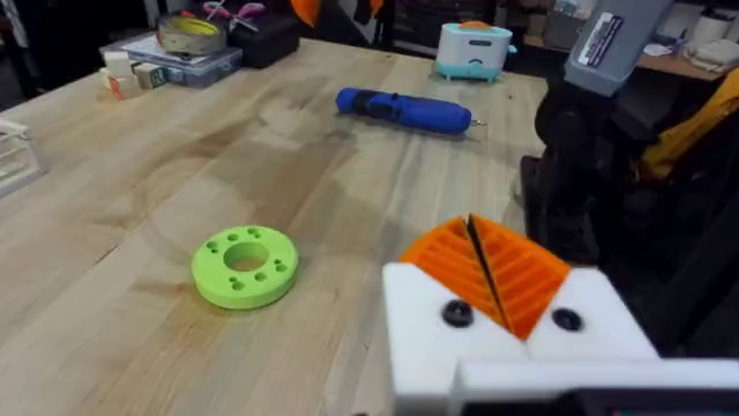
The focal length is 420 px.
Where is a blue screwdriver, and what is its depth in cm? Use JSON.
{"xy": [437, 116], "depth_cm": 61.3}
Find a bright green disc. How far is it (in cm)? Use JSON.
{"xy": [245, 260], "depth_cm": 38.0}
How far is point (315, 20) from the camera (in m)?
0.463
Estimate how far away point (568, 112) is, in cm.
40.1
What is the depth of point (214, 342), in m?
0.317
